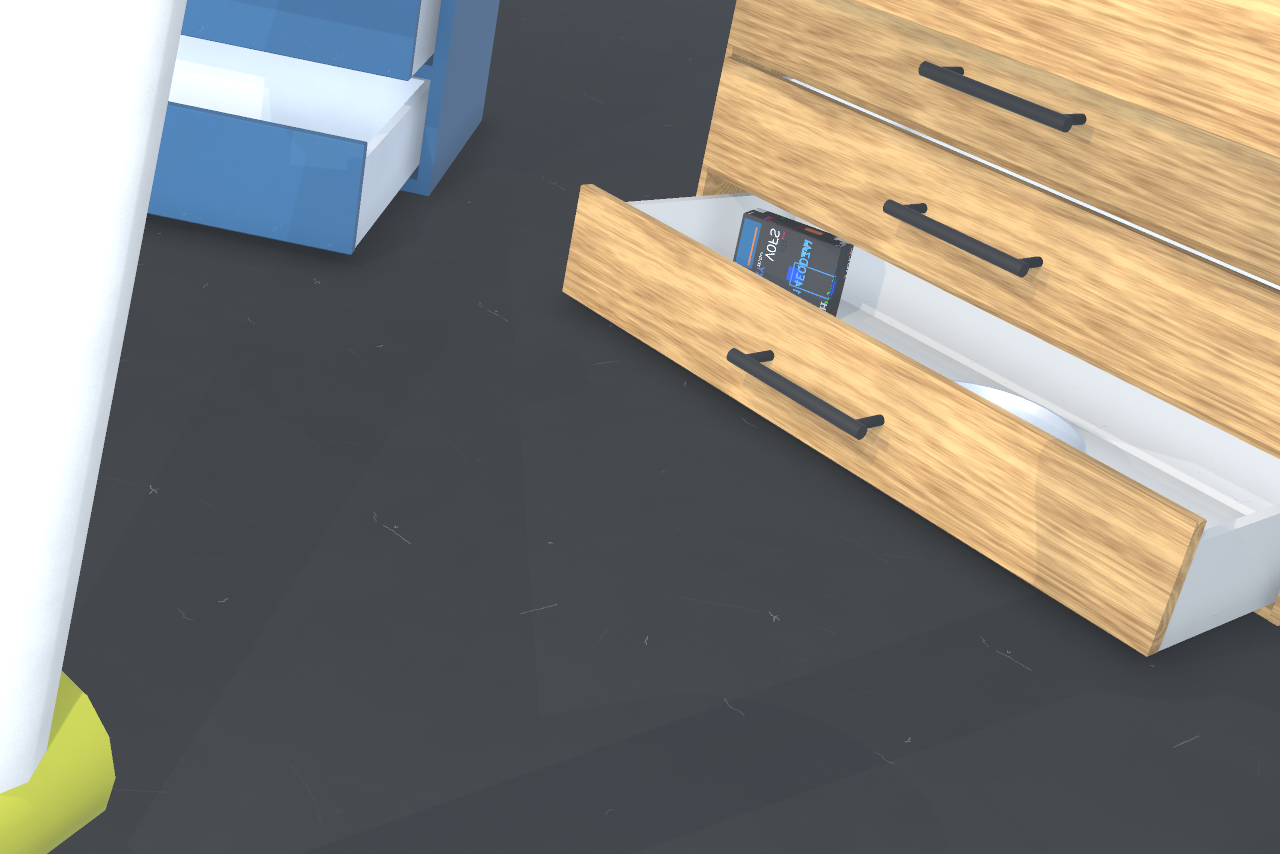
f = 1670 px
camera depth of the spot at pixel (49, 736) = 54.7 centimetres
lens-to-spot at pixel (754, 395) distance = 124.6 centimetres
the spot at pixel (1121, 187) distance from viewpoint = 113.8 centimetres
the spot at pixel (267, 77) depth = 162.7 centimetres
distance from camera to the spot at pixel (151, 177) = 44.9 centimetres
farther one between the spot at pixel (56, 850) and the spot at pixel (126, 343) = the spot at pixel (126, 343)
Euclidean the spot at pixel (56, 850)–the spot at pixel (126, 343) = 53.3 centimetres
